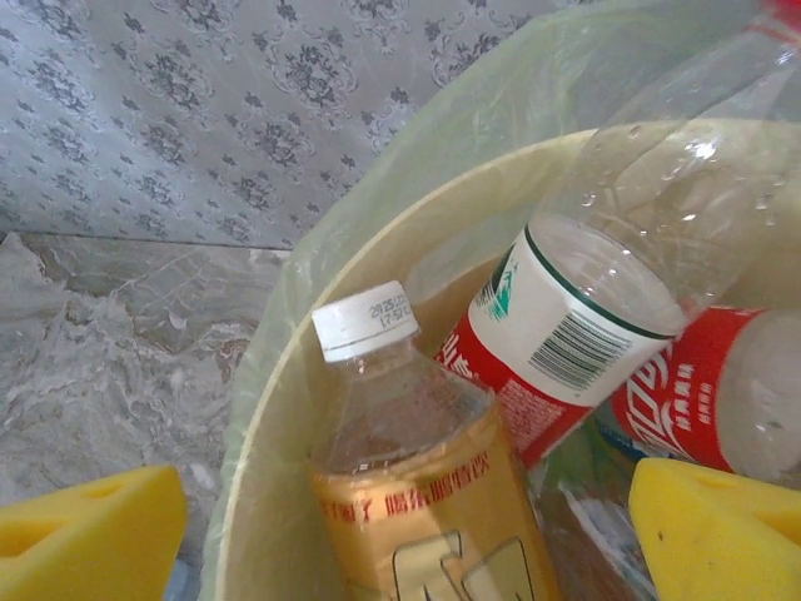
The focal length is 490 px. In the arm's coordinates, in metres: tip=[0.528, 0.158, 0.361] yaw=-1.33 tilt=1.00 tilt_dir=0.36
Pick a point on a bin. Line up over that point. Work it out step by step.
Bin: pixel (269, 426)
Where the gripper would land: (438, 515)
Gap right in the image ~ -0.049 m
Gap up in the image ~ 0.026 m
Image right, in the arm's axes = (cos(yaw), sin(yaw)) = (cos(-1.33), sin(-1.33)) = (0.238, -0.971)
Image up, in the arm's axes = (-sin(yaw), cos(yaw)) = (0.971, 0.238)
Move = gap right * image right + gap up * image up = -0.049 * (0.238, -0.971) + 0.026 * (0.971, 0.238) = (0.014, 0.054) m
New position = tip + move = (0.528, 0.158) + (0.014, 0.054) = (0.542, 0.212) m
Length of the move = sqrt(0.014**2 + 0.054**2) = 0.056 m
Lined up before moving (within 0.02 m)? 0.056 >= 0.02, so no
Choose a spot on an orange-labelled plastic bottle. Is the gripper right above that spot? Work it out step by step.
Orange-labelled plastic bottle: pixel (413, 475)
Where the gripper would land: (438, 515)
Gap right in the image ~ -0.005 m
Gap up in the image ~ 0.009 m
Image right, in the arm's axes = (cos(yaw), sin(yaw)) = (cos(-1.33), sin(-1.33)) = (0.238, -0.971)
Image up, in the arm's axes = (-sin(yaw), cos(yaw)) = (0.971, 0.238)
Move = gap right * image right + gap up * image up = -0.005 * (0.238, -0.971) + 0.009 * (0.971, 0.238) = (0.008, 0.007) m
New position = tip + move = (0.528, 0.158) + (0.008, 0.007) = (0.536, 0.165) m
Length of the move = sqrt(0.008**2 + 0.007**2) = 0.011 m
Lined up (within 0.02 m)? 0.011 < 0.02, so yes
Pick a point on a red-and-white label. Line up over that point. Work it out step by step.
Red-and-white label: pixel (565, 338)
Where the gripper would land: (438, 515)
Gap right in the image ~ 0.042 m
Gap up in the image ~ 0.050 m
Image right, in the arm's axes = (cos(yaw), sin(yaw)) = (cos(-1.33), sin(-1.33)) = (0.238, -0.971)
Image up, in the arm's axes = (-sin(yaw), cos(yaw)) = (0.971, 0.238)
Move = gap right * image right + gap up * image up = 0.042 * (0.238, -0.971) + 0.050 * (0.971, 0.238) = (0.059, -0.029) m
New position = tip + move = (0.528, 0.158) + (0.059, -0.029) = (0.587, 0.129) m
Length of the move = sqrt(0.059**2 + (-0.029)**2) = 0.066 m
Lined up before moving (within 0.02 m)? 0.066 >= 0.02, so no
